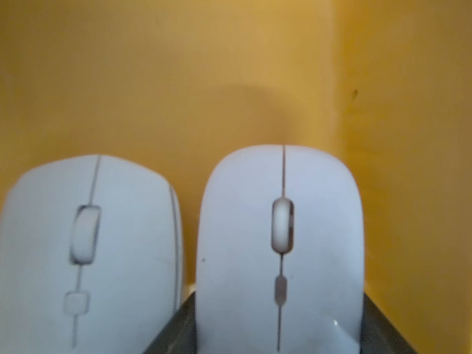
What translation, sideways and vertical only, points the jaws at the white mouse seen at column 281, row 251?
Answer: Right 0.004 m / up 0.034 m.
Need depth of the white mouse seen at column 281, row 251 from the camera.
Answer: 0.071 m.
